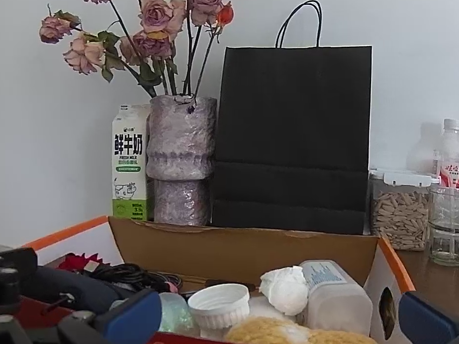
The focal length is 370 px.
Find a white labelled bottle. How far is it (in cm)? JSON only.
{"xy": [451, 169], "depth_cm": 58.5}
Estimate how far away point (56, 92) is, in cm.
76.1
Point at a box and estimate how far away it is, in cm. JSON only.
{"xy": [200, 254], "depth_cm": 40.7}
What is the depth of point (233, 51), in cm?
58.0
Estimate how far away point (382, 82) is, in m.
0.632
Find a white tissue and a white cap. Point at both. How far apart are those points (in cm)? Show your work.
White tissue: pixel (284, 287), depth ~ 25.6 cm
White cap: pixel (221, 305), depth ~ 22.3 cm
Offset in the image plane ~ 4.0 cm
Depth offset = 25.6 - 22.3 = 3.3 cm
Straight-line distance = sqrt(offset in the image plane**2 + depth offset**2) = sqrt(4.0**2 + 3.3**2) = 5.2 cm
